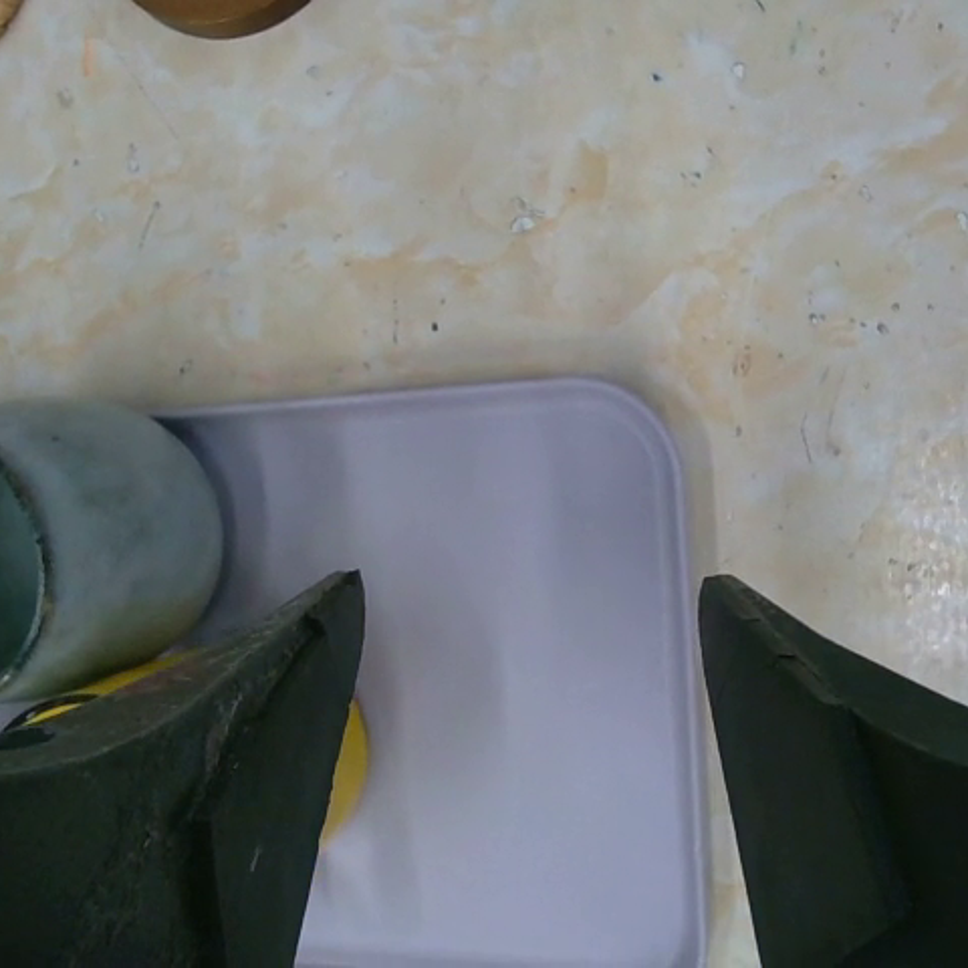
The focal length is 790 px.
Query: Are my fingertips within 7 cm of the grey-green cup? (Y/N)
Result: N
